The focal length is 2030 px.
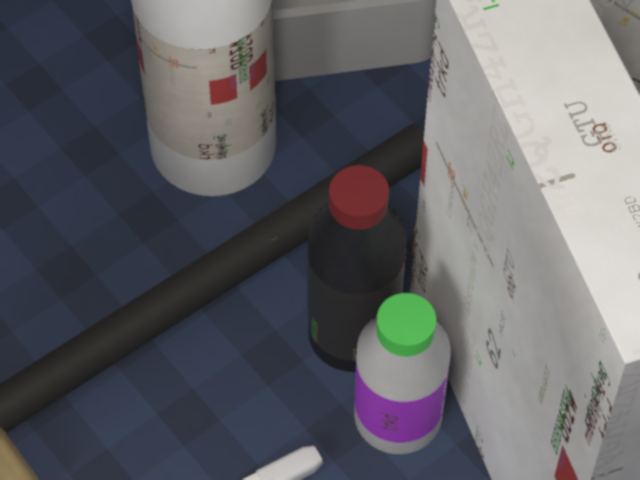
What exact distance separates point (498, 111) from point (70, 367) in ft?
1.125

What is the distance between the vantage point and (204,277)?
3.773 ft

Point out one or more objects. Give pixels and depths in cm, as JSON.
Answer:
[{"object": "bottle", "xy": [352, 263], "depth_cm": 104.9}]

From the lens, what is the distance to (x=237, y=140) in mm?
1161

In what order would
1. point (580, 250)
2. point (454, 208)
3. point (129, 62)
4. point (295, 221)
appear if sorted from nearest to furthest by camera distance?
point (580, 250), point (454, 208), point (295, 221), point (129, 62)

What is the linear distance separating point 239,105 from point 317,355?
148 millimetres

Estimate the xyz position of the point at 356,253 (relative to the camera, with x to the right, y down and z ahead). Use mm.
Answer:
(19, 7, 1044)

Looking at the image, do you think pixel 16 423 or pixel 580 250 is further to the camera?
pixel 16 423

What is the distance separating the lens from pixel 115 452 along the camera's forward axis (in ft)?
3.685

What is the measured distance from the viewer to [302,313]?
1.167 m

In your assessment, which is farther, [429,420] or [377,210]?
[429,420]

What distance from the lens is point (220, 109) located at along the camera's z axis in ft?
3.700

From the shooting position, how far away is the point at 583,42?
2.945ft

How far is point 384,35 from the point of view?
4.016 ft

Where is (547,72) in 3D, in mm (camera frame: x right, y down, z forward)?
(100, -73, 890)

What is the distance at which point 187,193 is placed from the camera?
3.959 feet

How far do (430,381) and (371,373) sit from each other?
31mm

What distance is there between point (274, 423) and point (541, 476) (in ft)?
0.607
